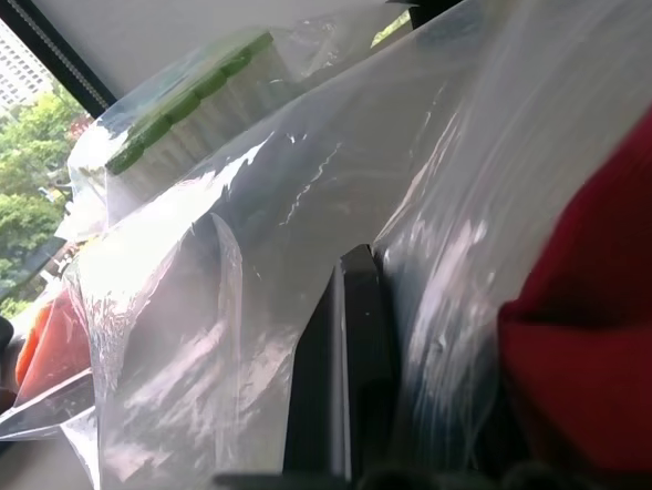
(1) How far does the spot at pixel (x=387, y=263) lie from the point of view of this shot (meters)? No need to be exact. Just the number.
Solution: 0.09
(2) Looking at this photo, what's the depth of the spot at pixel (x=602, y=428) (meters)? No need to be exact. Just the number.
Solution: 0.06
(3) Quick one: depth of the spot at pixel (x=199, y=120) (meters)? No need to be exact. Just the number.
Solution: 0.32
